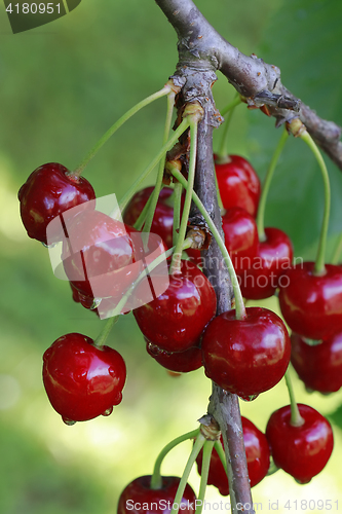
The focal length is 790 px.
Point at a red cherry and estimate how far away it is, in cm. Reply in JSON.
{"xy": [82, 377], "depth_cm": 21.8}
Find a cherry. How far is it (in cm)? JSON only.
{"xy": [247, 352], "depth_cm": 21.2}
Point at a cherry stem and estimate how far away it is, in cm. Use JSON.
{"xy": [187, 197], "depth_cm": 21.8}
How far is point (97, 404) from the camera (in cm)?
22.0
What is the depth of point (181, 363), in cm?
23.2
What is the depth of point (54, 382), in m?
0.220
